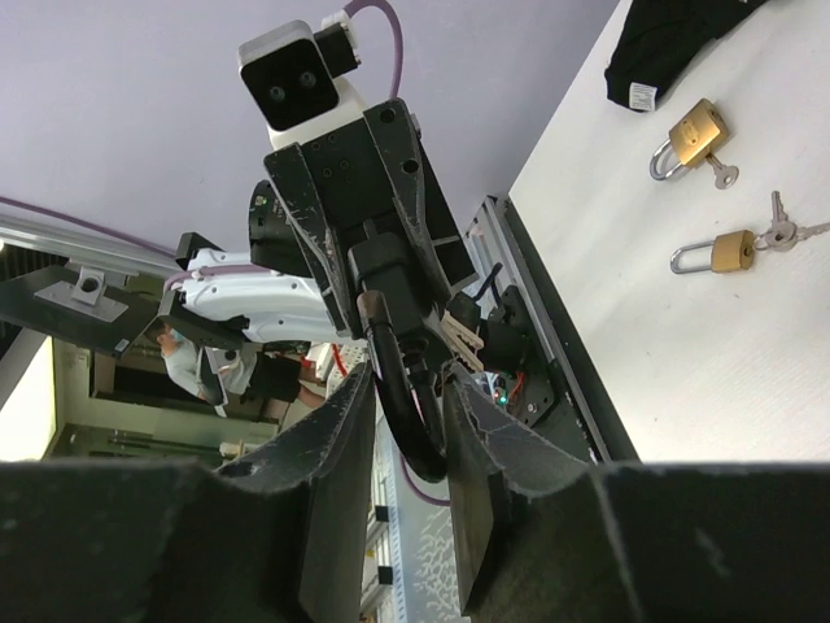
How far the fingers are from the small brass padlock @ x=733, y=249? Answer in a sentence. Measured at the fingertips, my distance to the small brass padlock @ x=733, y=249 is 33.7 centimeters.
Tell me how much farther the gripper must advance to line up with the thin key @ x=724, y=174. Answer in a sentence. The approach depth from the fingertips to the thin key @ x=724, y=174 is about 26.8 centimeters.
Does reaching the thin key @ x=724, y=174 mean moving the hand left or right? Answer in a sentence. In this image, the thin key @ x=724, y=174 sits on the gripper's right.
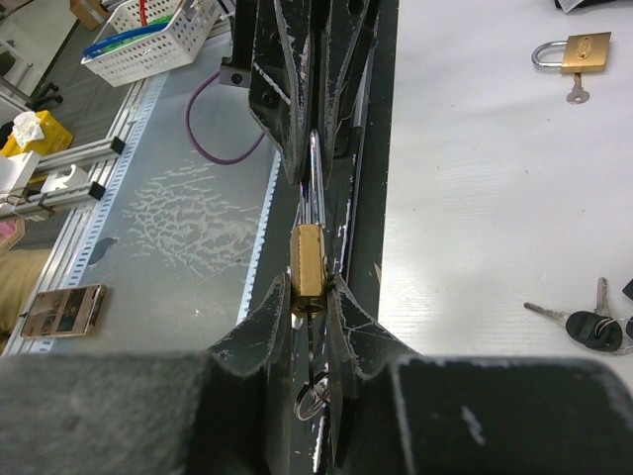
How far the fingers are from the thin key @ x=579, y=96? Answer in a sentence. Measured at the fingertips, my distance to the thin key @ x=579, y=96 is 41.7 centimeters.
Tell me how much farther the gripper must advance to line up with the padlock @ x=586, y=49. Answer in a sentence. The approach depth from the fingertips to the padlock @ x=586, y=49 is about 33.5 centimeters.
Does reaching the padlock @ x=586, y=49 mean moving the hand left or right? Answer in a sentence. In this image, the padlock @ x=586, y=49 sits on the gripper's right.
